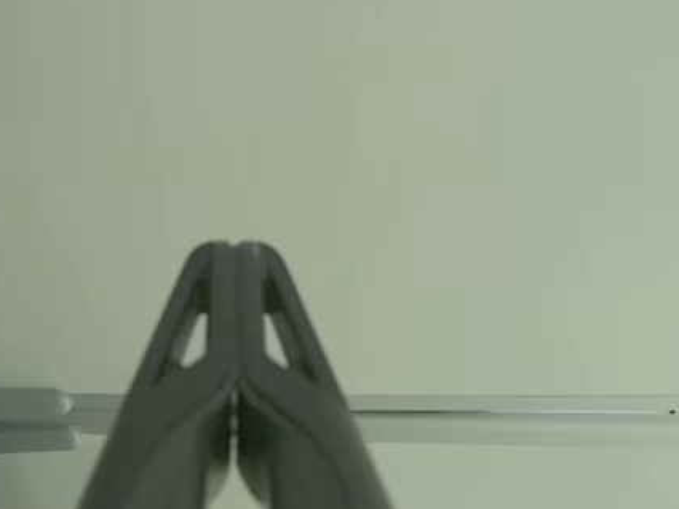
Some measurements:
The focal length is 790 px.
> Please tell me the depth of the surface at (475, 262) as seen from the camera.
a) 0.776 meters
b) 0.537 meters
a)
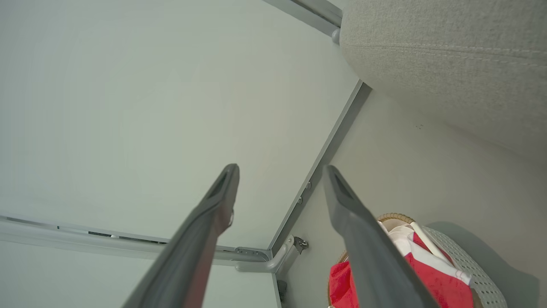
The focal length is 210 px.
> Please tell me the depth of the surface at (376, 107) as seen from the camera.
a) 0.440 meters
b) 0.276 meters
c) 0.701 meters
c)
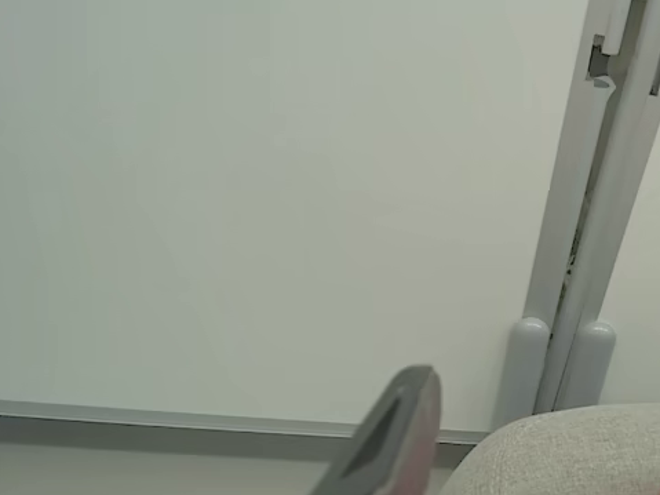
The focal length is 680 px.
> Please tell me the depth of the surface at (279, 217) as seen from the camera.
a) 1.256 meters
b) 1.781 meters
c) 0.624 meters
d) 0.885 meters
c)
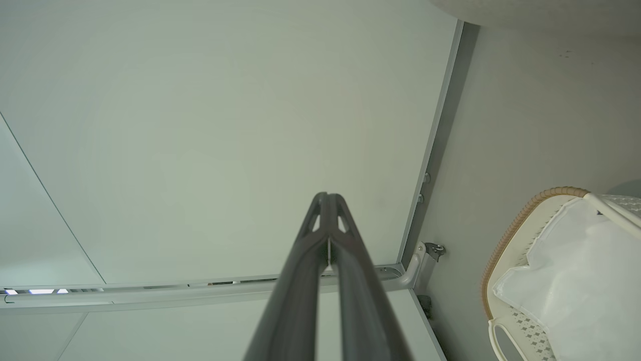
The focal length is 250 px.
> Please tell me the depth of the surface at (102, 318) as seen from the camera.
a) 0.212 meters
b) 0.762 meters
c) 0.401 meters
b)
